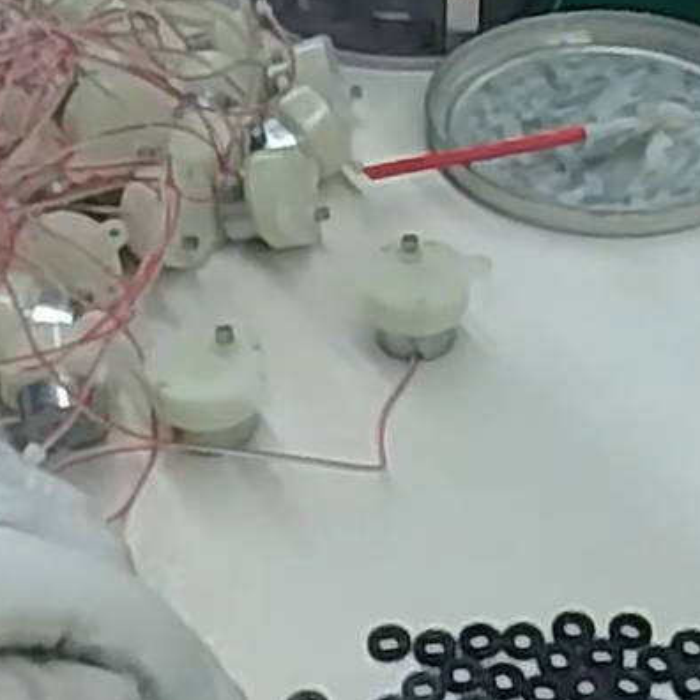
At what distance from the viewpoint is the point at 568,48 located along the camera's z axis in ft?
1.733

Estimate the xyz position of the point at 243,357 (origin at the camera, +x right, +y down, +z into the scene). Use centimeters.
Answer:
(-2.9, 0.2, 37.0)

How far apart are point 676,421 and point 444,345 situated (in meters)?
0.074

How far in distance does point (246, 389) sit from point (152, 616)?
0.103 metres

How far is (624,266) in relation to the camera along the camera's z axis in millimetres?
429

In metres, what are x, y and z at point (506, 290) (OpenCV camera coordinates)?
(0.050, -0.019, 0.423)

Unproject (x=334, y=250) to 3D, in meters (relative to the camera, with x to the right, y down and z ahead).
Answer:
(-0.004, -0.033, 0.444)

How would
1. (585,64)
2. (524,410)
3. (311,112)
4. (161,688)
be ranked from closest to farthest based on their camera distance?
(161,688)
(524,410)
(311,112)
(585,64)

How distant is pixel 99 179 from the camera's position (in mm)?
415

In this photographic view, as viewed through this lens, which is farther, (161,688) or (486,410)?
(486,410)

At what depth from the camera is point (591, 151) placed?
0.475 meters

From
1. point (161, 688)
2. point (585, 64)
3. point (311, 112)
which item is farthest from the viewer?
point (585, 64)

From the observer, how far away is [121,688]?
26.1 cm

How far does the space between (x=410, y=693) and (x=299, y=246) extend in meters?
0.174

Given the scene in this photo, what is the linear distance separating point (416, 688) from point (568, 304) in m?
0.151

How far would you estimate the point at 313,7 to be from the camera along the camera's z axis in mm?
523

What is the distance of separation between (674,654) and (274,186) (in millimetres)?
201

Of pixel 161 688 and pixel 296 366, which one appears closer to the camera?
pixel 161 688

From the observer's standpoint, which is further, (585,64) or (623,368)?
(585,64)

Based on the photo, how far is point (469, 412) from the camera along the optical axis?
1.273 ft

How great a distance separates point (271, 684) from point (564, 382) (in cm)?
13.3

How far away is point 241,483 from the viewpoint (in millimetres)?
369

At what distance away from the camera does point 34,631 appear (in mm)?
260
